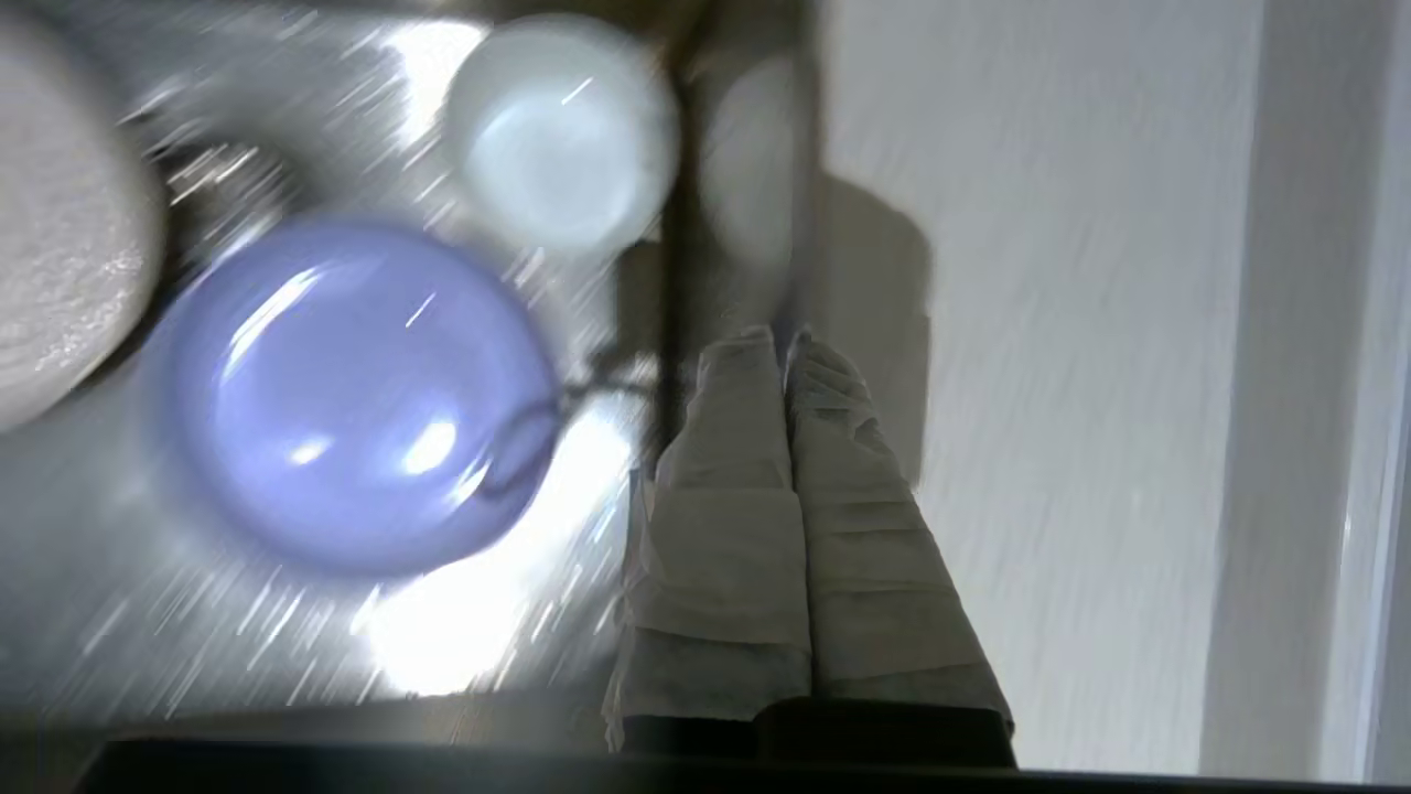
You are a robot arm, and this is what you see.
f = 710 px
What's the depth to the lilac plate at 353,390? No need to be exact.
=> around 39 cm
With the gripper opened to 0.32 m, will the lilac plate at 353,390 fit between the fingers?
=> yep
